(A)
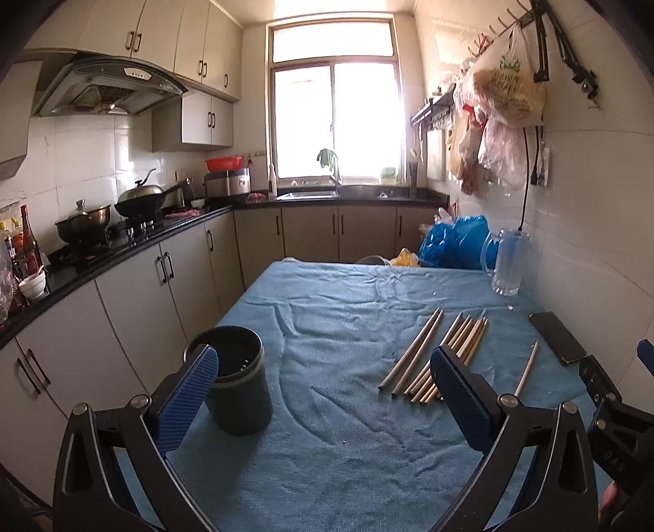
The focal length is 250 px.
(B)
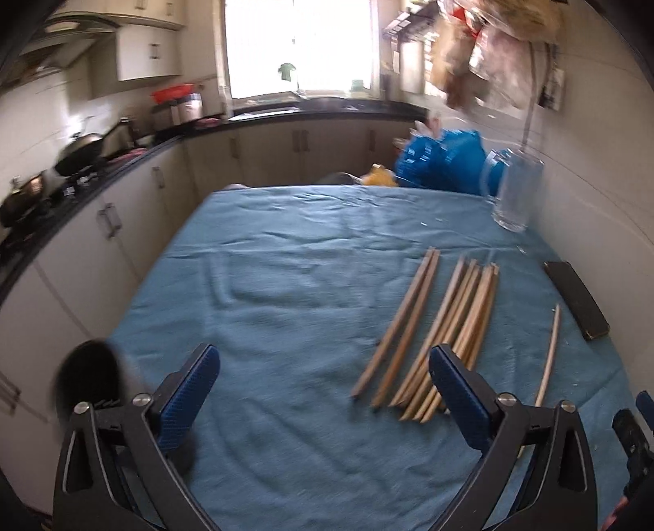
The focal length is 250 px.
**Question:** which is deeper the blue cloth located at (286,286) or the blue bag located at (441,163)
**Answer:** the blue bag

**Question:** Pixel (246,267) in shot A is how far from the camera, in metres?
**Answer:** 1.79 metres

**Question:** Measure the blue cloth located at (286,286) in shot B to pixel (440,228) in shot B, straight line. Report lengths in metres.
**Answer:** 0.27 metres

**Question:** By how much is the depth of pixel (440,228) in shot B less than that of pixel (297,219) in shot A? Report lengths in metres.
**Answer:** 1.21 metres

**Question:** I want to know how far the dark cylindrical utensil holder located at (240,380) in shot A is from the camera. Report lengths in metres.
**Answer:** 0.20 metres

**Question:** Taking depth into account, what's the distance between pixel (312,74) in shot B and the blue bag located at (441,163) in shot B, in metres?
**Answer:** 1.49 metres

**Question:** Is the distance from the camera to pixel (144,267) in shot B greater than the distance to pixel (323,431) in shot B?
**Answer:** yes

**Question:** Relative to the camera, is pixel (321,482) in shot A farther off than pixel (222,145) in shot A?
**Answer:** no

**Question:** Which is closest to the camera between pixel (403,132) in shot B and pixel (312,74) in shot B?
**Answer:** pixel (403,132) in shot B

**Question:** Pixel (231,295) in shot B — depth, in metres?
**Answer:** 0.28 metres

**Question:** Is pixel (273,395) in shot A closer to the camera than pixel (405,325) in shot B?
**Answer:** no

